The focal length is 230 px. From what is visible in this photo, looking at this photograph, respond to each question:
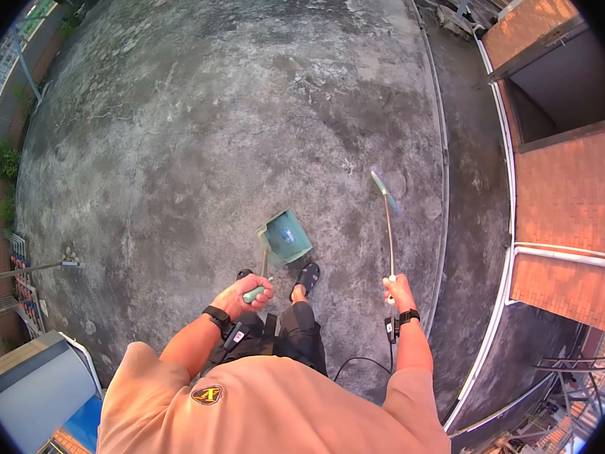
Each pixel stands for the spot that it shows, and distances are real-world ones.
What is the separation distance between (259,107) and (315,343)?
3.973 feet

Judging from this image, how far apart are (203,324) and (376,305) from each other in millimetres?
1103

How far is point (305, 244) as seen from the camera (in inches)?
48.25

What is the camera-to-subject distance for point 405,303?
1.717ft

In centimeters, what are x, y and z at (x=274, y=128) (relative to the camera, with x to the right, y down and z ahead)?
(-15.1, -54.5, 120.3)

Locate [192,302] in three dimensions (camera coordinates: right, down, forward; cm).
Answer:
(-63.9, 43.6, 119.3)

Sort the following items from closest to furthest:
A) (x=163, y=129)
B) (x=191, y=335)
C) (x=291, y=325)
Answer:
(x=191, y=335), (x=291, y=325), (x=163, y=129)

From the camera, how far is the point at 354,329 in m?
1.240

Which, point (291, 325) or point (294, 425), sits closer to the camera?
point (294, 425)

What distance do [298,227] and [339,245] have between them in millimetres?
240

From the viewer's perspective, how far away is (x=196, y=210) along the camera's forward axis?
1186 millimetres

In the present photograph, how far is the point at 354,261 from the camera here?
1.243 metres

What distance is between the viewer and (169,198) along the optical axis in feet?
3.837

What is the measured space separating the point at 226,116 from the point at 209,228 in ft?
2.140

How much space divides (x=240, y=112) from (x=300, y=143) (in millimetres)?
398

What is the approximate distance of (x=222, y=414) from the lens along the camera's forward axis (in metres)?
0.179

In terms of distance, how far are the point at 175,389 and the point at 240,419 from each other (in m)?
0.117

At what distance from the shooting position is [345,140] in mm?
1226

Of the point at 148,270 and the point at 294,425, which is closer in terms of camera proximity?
the point at 294,425

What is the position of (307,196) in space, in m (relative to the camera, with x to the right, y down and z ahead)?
(0.028, -0.159, 1.227)

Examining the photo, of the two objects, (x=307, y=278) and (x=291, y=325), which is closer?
(x=291, y=325)

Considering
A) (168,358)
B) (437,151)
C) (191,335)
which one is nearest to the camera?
(168,358)

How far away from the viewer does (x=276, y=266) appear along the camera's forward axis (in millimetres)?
1211
